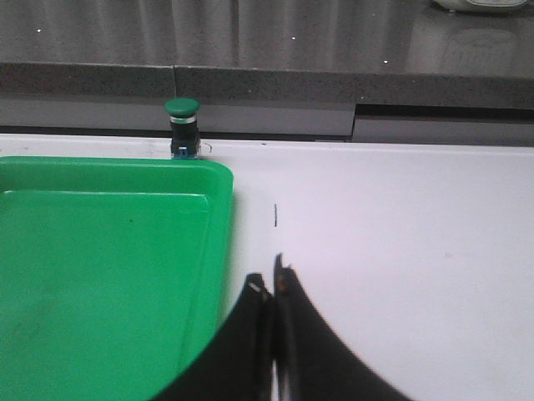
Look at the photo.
[request] how far ahead of the gripper tips is the green button along its axis
Roughly is fine.
[reply] 0.34 m
[request] How far from the tips of my gripper is the green tray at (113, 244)? Roughly is fine.
[reply] 0.27 m
[request] In order to align with the green button, should the arm translate left or right?
[reply] Left
